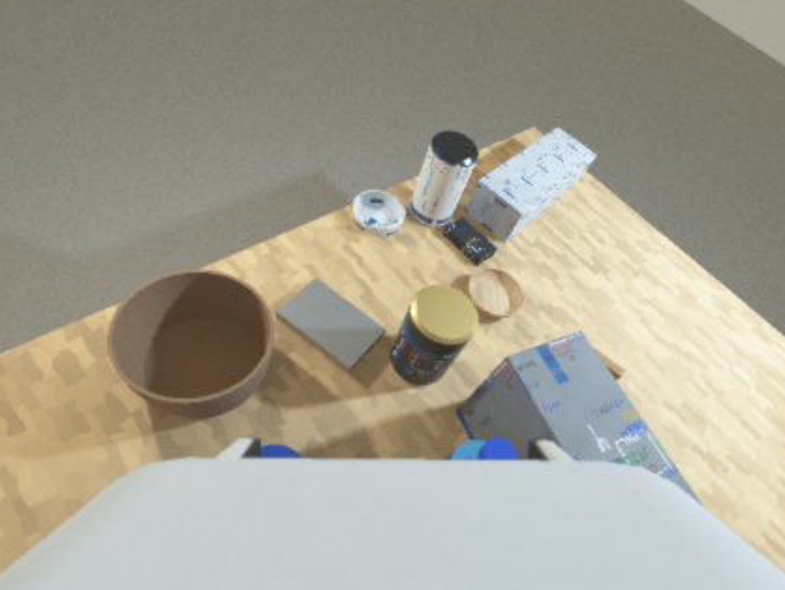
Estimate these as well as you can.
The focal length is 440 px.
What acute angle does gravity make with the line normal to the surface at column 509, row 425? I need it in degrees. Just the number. 90
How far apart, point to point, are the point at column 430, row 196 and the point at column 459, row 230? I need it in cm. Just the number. 6.8
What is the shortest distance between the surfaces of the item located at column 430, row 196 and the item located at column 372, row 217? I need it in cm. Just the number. 1.7
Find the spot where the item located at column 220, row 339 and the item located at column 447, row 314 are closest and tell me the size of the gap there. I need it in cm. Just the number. 13.6
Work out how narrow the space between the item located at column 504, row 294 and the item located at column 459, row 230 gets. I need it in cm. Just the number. 1.9
